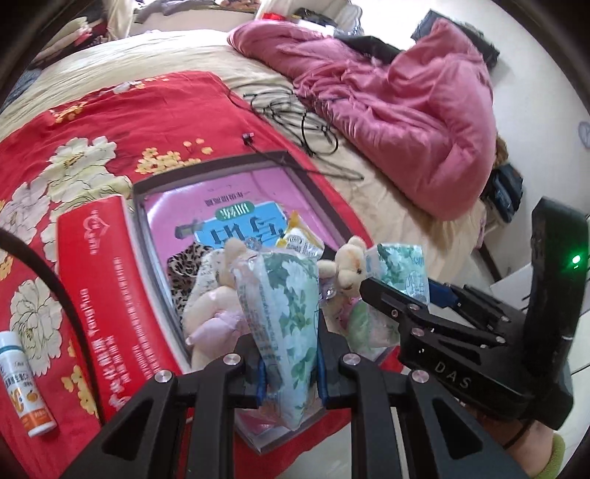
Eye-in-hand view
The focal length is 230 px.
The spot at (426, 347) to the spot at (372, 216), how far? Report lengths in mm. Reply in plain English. The distance from the spot at (426, 347) to the spot at (372, 216) is 311 mm.
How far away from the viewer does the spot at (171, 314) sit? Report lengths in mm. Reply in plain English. Relative to the camera, the spot at (171, 314) sits at a depth of 184 mm.
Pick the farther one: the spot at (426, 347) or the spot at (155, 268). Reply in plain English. Of the two, the spot at (426, 347) and the spot at (155, 268), the farther is the spot at (155, 268).
